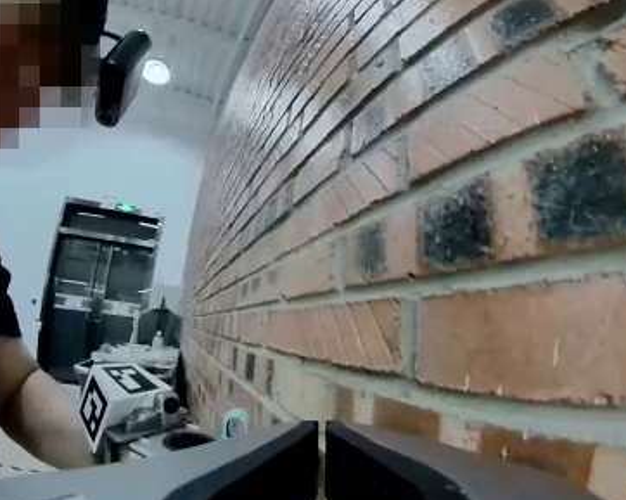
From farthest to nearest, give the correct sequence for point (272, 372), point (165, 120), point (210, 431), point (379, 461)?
point (165, 120) → point (210, 431) → point (272, 372) → point (379, 461)

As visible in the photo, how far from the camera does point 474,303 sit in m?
0.11

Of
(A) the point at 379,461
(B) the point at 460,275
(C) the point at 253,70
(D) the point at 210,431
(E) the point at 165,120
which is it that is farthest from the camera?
(E) the point at 165,120

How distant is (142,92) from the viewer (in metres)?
4.51

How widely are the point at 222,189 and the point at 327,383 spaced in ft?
3.49

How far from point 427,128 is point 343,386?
0.637 ft

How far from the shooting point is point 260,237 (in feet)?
1.48

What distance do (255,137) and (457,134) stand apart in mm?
657

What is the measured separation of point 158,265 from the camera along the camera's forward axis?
13.131 ft

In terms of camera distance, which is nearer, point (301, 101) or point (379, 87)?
point (379, 87)

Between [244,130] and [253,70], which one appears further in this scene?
[253,70]

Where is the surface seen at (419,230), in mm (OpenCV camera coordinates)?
(64, -13, 154)

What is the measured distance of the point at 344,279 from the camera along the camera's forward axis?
0.687 ft

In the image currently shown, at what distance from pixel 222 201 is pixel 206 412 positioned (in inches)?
29.86

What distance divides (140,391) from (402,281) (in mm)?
280

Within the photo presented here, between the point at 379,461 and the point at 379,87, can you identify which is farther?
the point at 379,87

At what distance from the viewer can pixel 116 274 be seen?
3.87 metres

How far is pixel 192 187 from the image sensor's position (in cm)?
460.1

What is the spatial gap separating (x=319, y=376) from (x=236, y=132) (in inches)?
46.00

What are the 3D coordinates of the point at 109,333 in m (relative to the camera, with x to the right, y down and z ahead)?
(-3.392, 1.246, 3.584)

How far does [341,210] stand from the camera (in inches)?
9.32

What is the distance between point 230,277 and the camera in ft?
1.94

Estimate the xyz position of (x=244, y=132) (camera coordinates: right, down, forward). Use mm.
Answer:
(-239, -419, 901)
